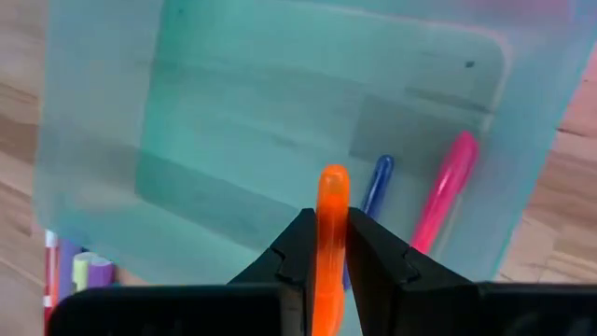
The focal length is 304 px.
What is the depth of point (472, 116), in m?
0.16
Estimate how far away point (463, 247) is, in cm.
17.2
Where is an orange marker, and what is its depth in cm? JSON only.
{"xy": [332, 190], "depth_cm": 11.1}
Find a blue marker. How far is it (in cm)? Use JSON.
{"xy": [374, 185], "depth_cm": 17.9}
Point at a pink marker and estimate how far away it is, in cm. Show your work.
Position in the image: (446, 190)
Edge pixels: (434, 187), (455, 197)
Size in pixels = √((455 − 434)² + (197 − 187)²) = 23 px
True size ≈ 1.2 cm
Distance from the camera = focal length × true size ÷ size in pixels = 304 × 1.2 ÷ 23 = 15.9 cm
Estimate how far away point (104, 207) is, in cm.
26.5
